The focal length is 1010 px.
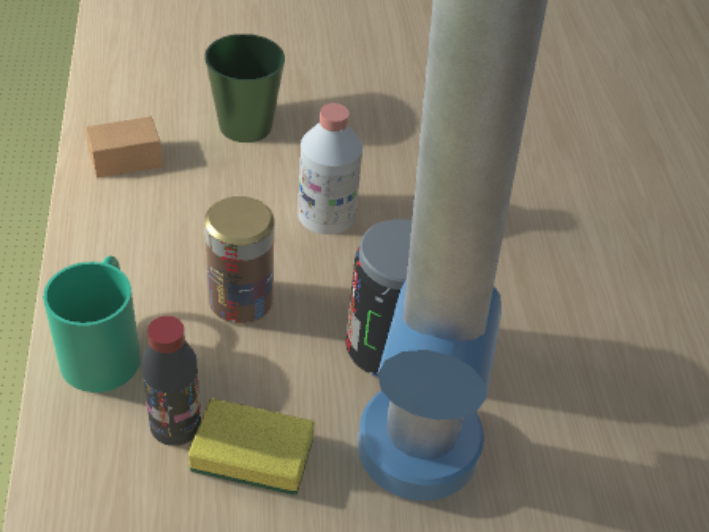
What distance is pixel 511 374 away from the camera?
101.6cm

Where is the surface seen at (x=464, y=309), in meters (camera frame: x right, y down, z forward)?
(0.082, 0.032, 0.752)

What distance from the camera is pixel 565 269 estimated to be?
1.123 meters

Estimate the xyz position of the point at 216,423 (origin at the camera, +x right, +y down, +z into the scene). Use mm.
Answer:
(-125, 142, 915)

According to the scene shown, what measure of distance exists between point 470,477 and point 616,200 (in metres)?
0.448

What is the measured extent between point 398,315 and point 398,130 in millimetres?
495

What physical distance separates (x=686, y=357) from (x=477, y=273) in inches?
16.60

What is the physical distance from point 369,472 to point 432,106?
39.9 cm

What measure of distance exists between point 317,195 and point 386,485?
34.0 cm

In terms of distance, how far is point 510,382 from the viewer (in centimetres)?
100.9

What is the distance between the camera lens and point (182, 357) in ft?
2.810

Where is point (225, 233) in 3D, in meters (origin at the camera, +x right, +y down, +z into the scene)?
(-0.120, -0.030, 0.951)

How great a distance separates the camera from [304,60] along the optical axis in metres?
1.352

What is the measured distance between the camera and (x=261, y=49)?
47.86 inches

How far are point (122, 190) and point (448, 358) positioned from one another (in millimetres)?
534

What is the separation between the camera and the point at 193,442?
900mm

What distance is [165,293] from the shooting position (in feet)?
3.463

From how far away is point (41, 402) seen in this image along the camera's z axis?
95.1 centimetres
